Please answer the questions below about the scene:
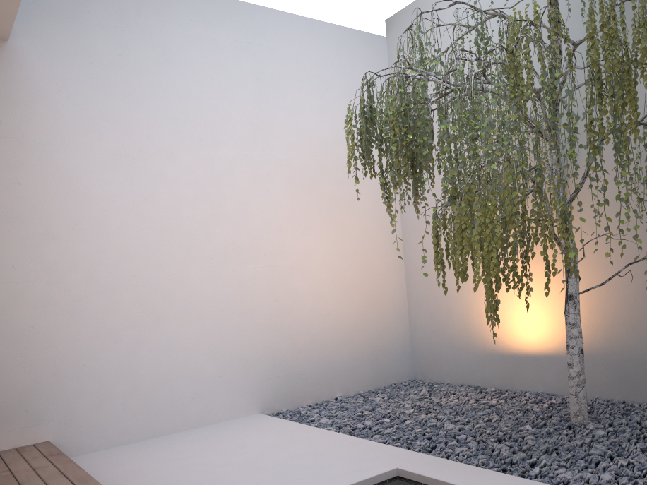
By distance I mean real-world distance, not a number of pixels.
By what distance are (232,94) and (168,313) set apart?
171 cm

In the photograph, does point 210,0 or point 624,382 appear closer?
point 624,382

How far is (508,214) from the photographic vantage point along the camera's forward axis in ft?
7.78

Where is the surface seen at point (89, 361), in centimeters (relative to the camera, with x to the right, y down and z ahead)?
(-144, 78, 434)

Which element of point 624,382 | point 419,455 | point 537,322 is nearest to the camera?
point 419,455

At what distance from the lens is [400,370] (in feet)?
17.9

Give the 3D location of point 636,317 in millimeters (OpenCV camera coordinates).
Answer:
(1956, 466, 3408)

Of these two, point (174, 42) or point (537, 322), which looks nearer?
point (537, 322)

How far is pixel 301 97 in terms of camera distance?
5.27 meters

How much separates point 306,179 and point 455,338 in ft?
6.05

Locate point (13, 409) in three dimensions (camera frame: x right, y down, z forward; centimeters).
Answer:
(-177, 102, 413)

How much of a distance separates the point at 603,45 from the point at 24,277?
11.8ft

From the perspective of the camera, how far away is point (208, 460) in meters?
3.60

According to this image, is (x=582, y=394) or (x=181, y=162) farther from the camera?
(x=181, y=162)

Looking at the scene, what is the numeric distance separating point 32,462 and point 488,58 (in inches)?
153

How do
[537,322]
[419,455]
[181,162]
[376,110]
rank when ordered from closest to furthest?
[419,455]
[376,110]
[537,322]
[181,162]

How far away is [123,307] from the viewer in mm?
4468

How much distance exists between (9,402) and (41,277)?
762 mm

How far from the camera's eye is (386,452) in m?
3.14

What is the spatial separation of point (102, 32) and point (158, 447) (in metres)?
2.77

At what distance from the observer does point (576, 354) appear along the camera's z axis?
3.17m

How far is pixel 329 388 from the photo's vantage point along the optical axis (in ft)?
16.7

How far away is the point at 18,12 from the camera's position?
14.5ft
